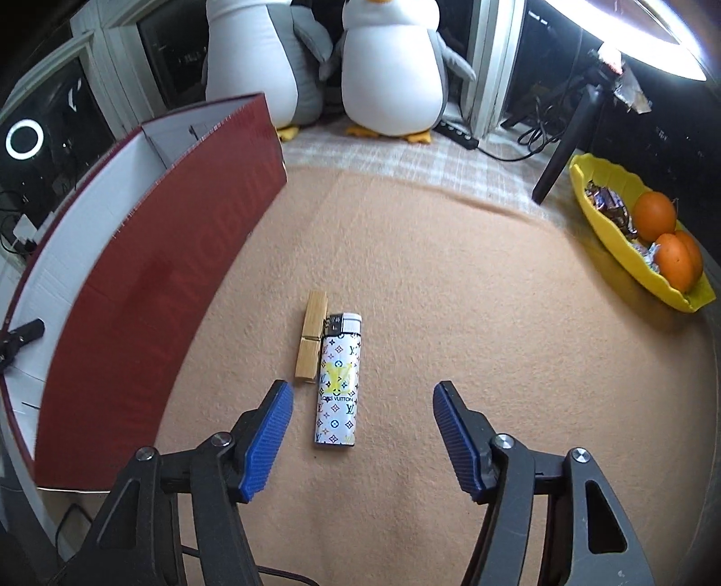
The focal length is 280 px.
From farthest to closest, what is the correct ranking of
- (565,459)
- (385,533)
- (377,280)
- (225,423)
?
(377,280), (225,423), (385,533), (565,459)

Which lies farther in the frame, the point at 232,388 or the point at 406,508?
the point at 232,388

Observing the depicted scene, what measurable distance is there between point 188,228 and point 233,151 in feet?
0.217

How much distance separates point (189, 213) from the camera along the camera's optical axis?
5.69 inches

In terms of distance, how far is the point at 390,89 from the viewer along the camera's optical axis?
0.220 meters

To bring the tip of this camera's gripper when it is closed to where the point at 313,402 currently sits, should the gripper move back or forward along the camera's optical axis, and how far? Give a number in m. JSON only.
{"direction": "forward", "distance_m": 0.033}

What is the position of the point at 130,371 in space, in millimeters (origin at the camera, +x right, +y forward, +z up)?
(-140, 122, -36)

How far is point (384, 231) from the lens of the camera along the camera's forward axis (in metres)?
0.218

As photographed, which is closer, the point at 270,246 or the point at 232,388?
the point at 232,388

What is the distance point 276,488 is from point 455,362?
13.8 cm

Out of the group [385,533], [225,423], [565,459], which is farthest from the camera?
[225,423]

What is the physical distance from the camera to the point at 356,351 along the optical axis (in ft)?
0.551

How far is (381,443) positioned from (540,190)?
0.933 ft

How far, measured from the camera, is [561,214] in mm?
232

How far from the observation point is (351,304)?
191 mm

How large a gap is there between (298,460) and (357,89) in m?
0.345

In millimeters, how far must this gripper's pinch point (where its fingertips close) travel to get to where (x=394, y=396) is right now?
41

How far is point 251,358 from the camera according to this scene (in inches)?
6.88

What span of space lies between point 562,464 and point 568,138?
292 mm

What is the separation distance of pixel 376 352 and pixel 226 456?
0.391ft

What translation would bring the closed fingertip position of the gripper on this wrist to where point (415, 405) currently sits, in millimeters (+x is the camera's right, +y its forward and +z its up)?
(31, 30, -19)

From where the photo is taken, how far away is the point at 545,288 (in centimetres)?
19.2

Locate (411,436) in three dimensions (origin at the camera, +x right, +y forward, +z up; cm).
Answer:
(2.9, 15.1, -7.3)

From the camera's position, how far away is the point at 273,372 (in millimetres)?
171

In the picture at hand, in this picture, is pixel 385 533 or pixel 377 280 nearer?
pixel 385 533

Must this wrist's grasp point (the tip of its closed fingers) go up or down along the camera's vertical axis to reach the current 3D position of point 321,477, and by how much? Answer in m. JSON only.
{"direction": "down", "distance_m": 0.060}

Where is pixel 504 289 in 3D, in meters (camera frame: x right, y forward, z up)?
(0.109, 0.193, 0.018)
